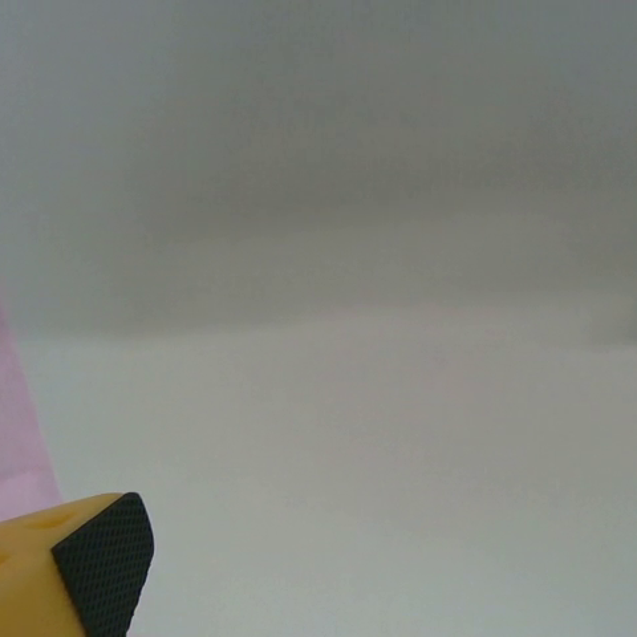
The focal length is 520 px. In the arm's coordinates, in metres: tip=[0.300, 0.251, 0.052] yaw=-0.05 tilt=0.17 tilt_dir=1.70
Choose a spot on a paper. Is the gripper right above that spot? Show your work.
Paper: at (400, 438)
Going straight down, the gripper lands at: (405, 412)
Offset right in the picture ~ -0.001 m
Offset up in the picture ~ -0.007 m
Picture right, in the arm's axes = (cos(yaw), sin(yaw)) = (cos(-0.05), sin(-0.05)) = (0.999, -0.050)
Picture up, in the arm's axes = (-sin(yaw), cos(yaw)) = (0.050, 0.999)
Move = offset right * picture right + offset up * picture up = -0.001 * (0.999, -0.050) + (-0.007) * (0.050, 0.999) = (-0.001, -0.007) m
Target = tip + move = (0.300, 0.251) + (-0.001, -0.007) = (0.299, 0.244) m
Distance to move = sqrt((-0.001)**2 + (-0.007)**2) = 0.007 m
Lined up (within 0.02 m)? 0.007 < 0.02, so yes
